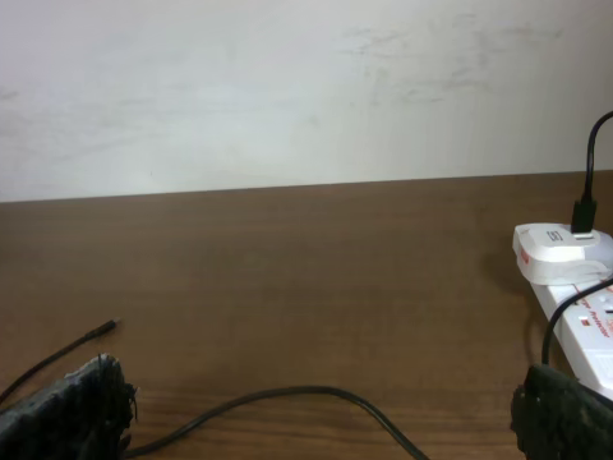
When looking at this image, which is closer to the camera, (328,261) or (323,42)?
(328,261)

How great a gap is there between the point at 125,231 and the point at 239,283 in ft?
0.752

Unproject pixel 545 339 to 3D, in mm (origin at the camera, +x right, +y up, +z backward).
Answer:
(183, -83, -306)

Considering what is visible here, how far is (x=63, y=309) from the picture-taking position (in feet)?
1.414

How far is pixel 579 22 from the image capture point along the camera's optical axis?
0.488m

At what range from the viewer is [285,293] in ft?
1.343

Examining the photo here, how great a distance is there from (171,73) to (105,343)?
381 mm

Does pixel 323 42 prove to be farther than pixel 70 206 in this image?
No

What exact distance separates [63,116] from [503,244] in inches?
25.31

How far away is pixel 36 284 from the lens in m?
0.483

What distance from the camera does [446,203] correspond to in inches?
20.97

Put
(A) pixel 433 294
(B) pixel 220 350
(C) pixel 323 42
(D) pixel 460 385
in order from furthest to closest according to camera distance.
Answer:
(C) pixel 323 42 → (A) pixel 433 294 → (B) pixel 220 350 → (D) pixel 460 385

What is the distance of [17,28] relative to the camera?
583 millimetres

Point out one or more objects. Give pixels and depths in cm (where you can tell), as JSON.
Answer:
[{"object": "socket", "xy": [612, 339], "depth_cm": 27.1}, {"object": "cable", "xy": [304, 390]}]

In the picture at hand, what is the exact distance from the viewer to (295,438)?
27.0cm

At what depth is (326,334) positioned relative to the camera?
351 mm

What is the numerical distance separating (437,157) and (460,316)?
1.017ft

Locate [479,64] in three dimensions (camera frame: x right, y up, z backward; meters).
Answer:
(0.226, 0.215, -0.526)
